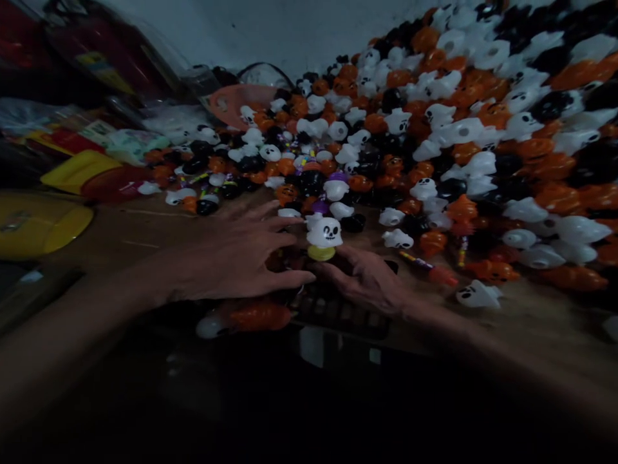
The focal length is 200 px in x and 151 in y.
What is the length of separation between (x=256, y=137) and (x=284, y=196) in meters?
0.183

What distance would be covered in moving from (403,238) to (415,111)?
268 millimetres

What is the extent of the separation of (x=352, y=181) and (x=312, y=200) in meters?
0.082

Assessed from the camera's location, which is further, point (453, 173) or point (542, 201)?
point (453, 173)

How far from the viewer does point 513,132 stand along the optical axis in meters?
0.233

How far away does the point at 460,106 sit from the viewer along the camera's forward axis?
276 mm

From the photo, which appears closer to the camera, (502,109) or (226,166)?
(502,109)

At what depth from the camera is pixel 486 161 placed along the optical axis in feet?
0.784

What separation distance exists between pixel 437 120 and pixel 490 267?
0.942 feet

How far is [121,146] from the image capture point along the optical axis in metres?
0.631

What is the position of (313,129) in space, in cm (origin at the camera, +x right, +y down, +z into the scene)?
(1.0, -25.3, 37.7)

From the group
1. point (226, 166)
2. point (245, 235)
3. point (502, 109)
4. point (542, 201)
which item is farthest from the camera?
point (226, 166)

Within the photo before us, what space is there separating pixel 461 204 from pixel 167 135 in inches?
34.55

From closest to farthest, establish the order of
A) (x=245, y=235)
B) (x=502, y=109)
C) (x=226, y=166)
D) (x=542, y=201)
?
(x=245, y=235) → (x=542, y=201) → (x=502, y=109) → (x=226, y=166)

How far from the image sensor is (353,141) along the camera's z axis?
0.340m

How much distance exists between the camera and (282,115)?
489 millimetres

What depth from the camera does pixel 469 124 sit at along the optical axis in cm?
24.4

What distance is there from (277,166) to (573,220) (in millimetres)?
445

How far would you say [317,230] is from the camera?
0.208 m

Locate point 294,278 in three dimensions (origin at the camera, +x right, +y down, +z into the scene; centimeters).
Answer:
(-1.2, 5.3, 17.8)

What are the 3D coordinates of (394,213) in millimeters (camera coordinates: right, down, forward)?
(133, -38, 298)

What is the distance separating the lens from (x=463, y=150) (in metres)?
0.267

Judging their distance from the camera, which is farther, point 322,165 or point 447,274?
point 322,165
